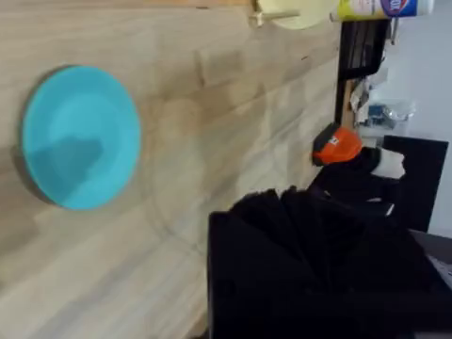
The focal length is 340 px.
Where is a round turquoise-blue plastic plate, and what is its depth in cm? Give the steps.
Position in the image: (81, 133)
Edge pixels: (80, 66), (80, 209)
Apparent size = 209 - 66 = 143 px
Actual size ≈ 11.4 cm
Distance = focal length * actual size / apparent size = 340 * 11.4 / 143 = 27.1 cm
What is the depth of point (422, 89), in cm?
230.1
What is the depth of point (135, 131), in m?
0.324
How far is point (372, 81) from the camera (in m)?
2.418
